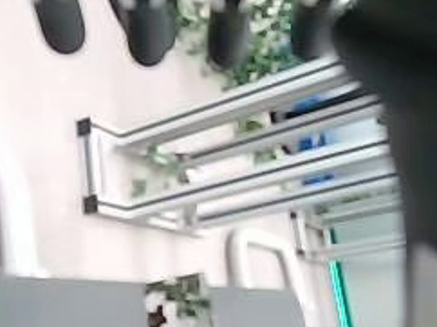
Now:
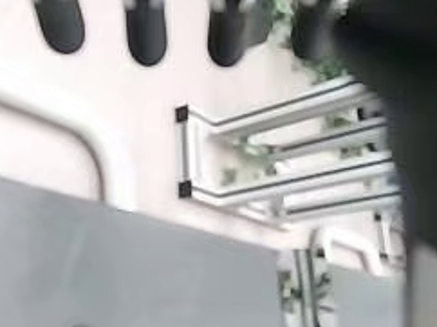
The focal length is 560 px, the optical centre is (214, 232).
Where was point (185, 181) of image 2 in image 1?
[89, 196]
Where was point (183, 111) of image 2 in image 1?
[85, 124]
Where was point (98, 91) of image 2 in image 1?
out of view
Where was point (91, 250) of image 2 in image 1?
out of view
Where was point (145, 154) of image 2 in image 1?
[43, 171]
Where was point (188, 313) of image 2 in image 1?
out of view
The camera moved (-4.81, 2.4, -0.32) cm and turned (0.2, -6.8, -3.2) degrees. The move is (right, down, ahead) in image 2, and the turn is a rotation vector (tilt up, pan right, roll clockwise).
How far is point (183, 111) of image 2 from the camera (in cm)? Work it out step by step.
In image 1: (85, 124)
Lens distortion: small
Corrected for the turn = (85, 124) rotated by (-0.2, 6.8, 3.2) degrees = (159, 123)
Disparity in x = 159 - 183 = -24 px
Pixels from centre = 159 - 214 = -55 px
Depth = (focal length * move right - pixels from centre * move ahead) / disparity = (560 * (-4.81) - (-55) * (-0.32)) / (-24) = (-2693.6 - 17.6) / (-24) = -2711.2 / (-24) = 113.0 cm
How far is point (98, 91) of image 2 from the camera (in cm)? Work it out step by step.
In image 1: out of view, so can't triangulate
Depth ~ 93.2 cm
